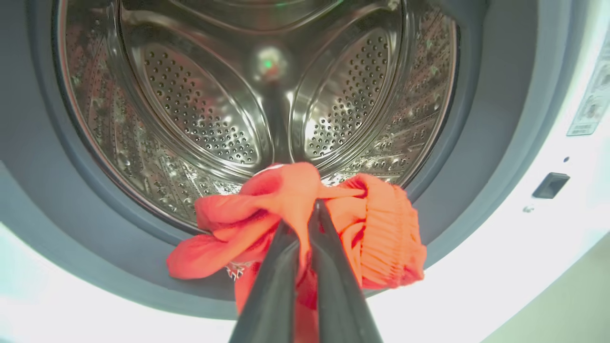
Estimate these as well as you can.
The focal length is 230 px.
Input: What's the distance from my viewpoint to the spot at (58, 321)?
[1] 17.8 cm
[2] 30.7 cm
[3] 52.9 cm
Output: [1]
Input: Camera-to-spot at (487, 127) range?
[1] 14.8 cm
[2] 6.7 cm
Output: [1]
Input: Tell me how far into the scene the spot at (432, 247) sits, measured from the camera.
[1] 9.2 cm
[2] 18.9 cm
Output: [2]
Input: Tell me the distance between the camera and the spot at (511, 141).
[1] 14.0 cm
[2] 19.7 cm
Output: [1]
Input: Distance of the spot at (513, 274) from the lens?
[1] 45.2 cm
[2] 30.7 cm
[3] 20.8 cm
Output: [3]
Input: Tell me how far into the scene the spot at (61, 262) sits, measured from the camera.
[1] 14.7 cm
[2] 7.7 cm
Output: [1]
